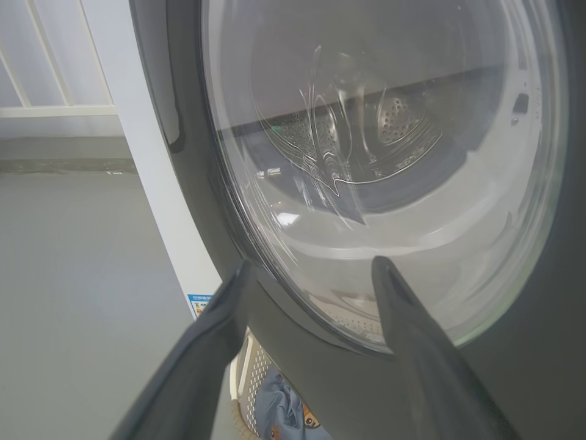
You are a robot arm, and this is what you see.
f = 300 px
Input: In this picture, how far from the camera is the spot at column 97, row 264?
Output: Around 81.2 cm.
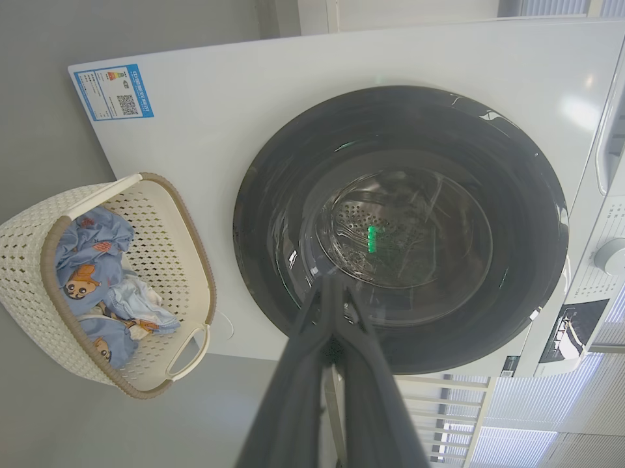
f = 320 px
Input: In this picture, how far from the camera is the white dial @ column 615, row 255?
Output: Around 39.9 cm.
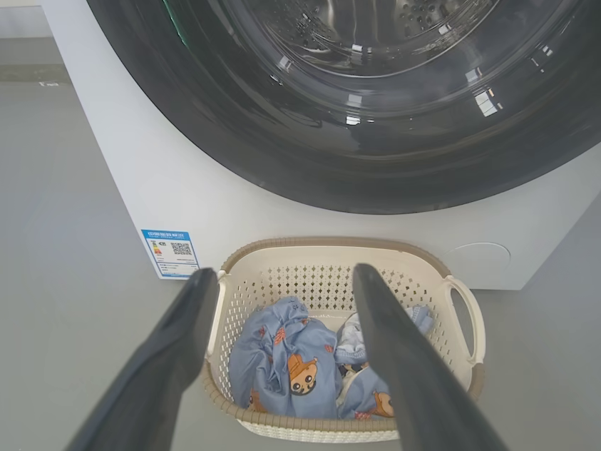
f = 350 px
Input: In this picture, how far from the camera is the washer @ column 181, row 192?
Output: Around 42.7 cm.
